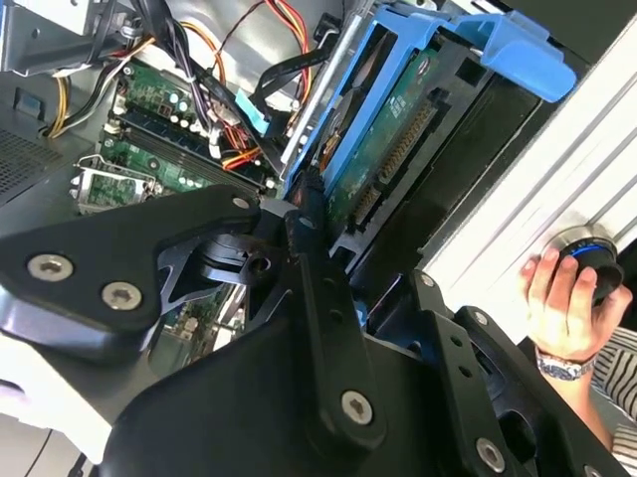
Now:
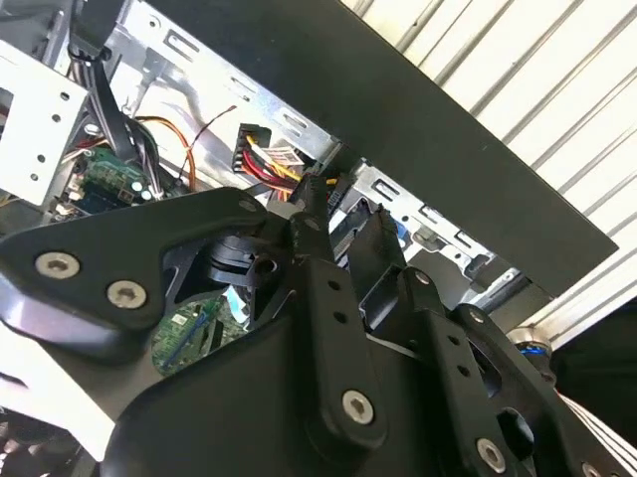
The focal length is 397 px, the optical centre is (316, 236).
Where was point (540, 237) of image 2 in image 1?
out of view
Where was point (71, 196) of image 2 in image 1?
[116, 111]
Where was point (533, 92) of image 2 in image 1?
out of view
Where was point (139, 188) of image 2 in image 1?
[176, 100]
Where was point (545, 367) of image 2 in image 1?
[610, 262]
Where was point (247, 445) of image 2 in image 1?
on the gripper
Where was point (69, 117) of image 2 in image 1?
out of view
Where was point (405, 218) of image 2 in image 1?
out of view
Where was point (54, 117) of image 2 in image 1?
out of view
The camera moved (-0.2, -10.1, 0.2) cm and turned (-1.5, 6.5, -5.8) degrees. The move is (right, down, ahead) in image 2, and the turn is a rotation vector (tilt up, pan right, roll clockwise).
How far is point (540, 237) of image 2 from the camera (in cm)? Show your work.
Match in image 1: out of view, so can't triangulate
Depth by eye ≈ 17.0 cm
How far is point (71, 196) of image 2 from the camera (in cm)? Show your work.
Match in image 1: (116, 111)
Lens distortion: small
Corrected for the turn = (116, 111) rotated by (1.5, -6.5, 5.8) degrees = (69, 67)
Disparity in y = 67 − 196 = -129 px
Pixels from centre = 67 − 236 = -169 px
Depth = (focal length × move down − pixels from centre × move ahead) ÷ disparity = (397 × (-10.1) − (-169) × 0.2) ÷ (-129) = (-4009.7 − (-33.8)) ÷ (-129) = -3975.9 ÷ (-129) = 30.8 cm
